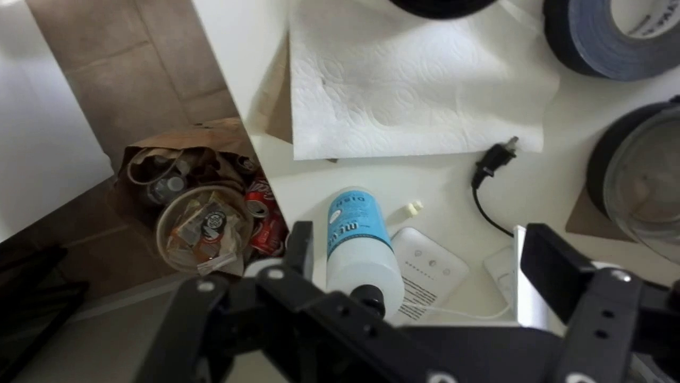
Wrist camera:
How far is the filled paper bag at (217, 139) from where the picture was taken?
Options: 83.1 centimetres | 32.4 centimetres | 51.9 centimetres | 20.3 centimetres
83.1 centimetres

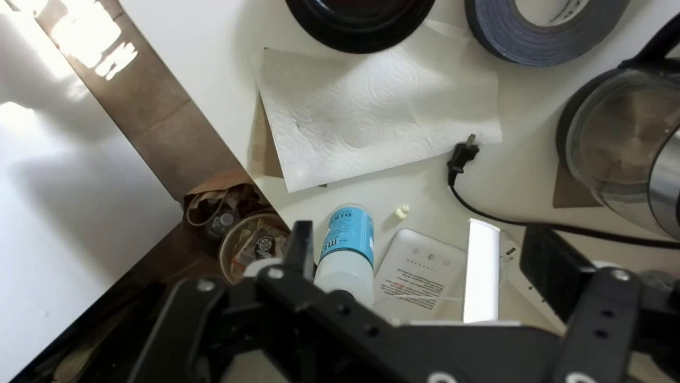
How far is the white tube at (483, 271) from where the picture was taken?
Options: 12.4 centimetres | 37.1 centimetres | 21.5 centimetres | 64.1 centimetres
37.1 centimetres

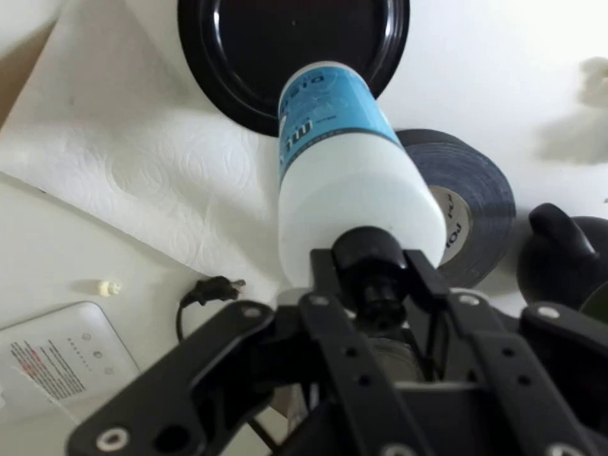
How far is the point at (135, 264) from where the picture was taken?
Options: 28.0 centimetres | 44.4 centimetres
44.4 centimetres

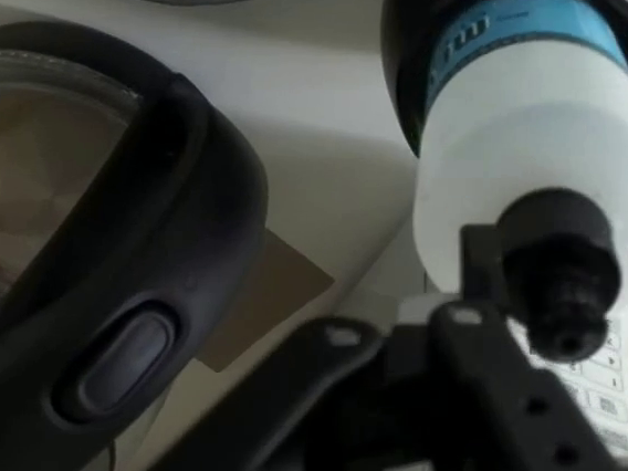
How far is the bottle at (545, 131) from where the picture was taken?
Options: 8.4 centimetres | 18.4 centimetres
18.4 centimetres

